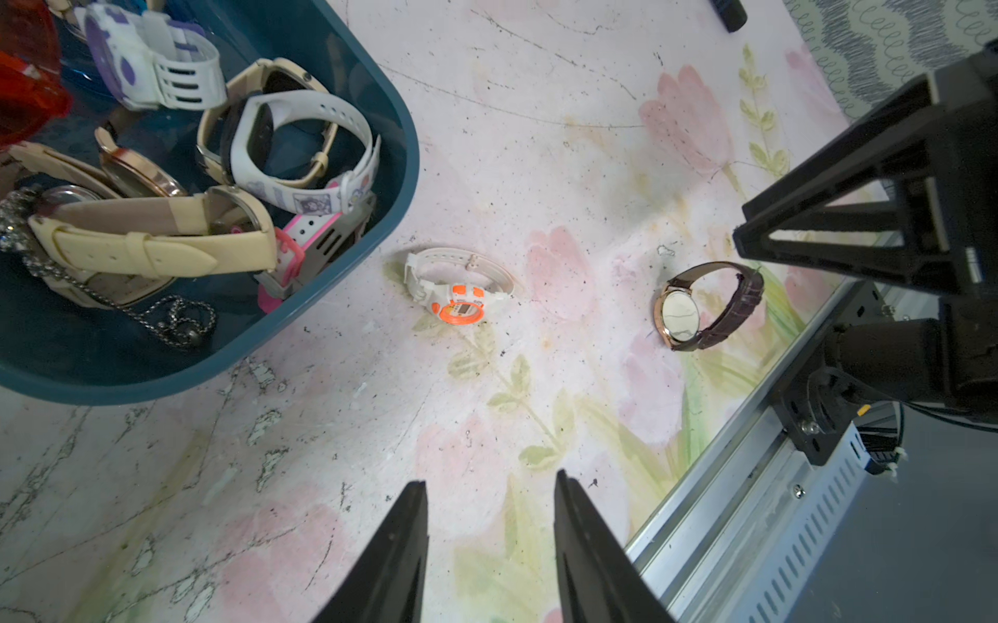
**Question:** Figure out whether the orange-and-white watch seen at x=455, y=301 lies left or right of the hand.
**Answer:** left

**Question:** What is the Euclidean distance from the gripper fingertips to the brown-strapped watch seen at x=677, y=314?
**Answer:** around 237mm

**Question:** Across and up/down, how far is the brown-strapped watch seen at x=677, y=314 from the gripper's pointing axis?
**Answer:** right 147mm, then down 44mm

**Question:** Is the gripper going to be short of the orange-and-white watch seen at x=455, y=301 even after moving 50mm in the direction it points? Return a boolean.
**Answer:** true

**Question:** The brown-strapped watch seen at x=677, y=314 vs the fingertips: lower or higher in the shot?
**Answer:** higher

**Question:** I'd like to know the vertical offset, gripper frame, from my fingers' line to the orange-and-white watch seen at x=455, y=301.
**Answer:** up 3mm

